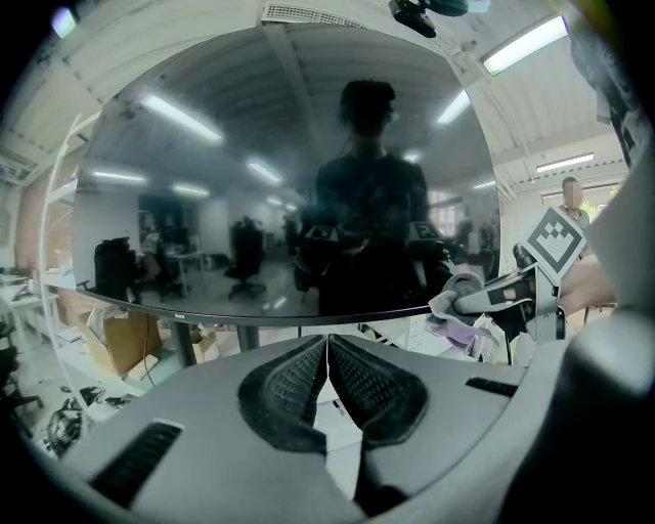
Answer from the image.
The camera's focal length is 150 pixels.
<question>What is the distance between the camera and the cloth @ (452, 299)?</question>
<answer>It's roughly 18.3 cm from the lens.</answer>
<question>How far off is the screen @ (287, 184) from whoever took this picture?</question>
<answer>Close to 19.5 cm.</answer>
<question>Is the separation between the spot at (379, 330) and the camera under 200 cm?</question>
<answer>yes</answer>
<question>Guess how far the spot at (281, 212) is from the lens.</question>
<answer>Roughly 19.8 cm.</answer>
